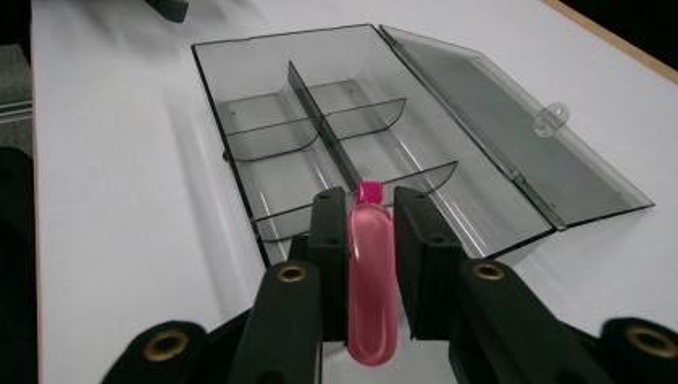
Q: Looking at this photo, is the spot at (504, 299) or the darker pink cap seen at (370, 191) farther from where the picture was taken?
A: The darker pink cap seen at (370, 191).
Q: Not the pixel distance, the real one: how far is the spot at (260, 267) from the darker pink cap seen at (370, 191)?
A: 3.9 inches.
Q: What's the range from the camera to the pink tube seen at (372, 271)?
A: 3.3 inches.
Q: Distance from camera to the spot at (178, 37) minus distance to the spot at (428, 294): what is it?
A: 8.4 inches.
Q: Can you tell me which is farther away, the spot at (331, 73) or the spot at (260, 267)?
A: The spot at (331, 73).
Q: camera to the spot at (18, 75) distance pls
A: 46.7 inches.
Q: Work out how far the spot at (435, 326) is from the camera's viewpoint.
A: 3.0 inches.
